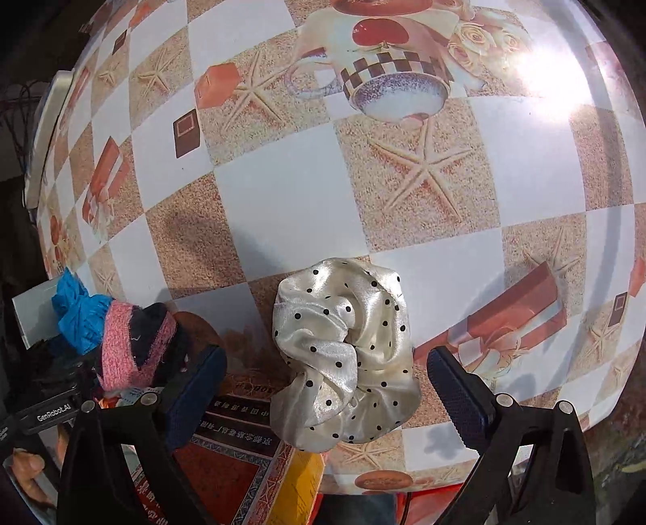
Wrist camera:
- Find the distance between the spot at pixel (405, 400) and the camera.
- ~9.9 centimeters.
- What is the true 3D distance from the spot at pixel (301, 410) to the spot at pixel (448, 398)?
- ~6.0 centimeters.
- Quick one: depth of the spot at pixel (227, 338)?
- ~14.7 centimeters.
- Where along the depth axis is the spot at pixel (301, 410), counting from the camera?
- ~8.4 centimeters.
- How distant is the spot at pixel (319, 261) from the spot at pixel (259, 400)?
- ~9.0 centimeters.
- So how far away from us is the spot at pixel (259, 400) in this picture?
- ~13.2 centimeters.
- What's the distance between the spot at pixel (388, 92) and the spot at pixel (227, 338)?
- ~16.3 centimeters.
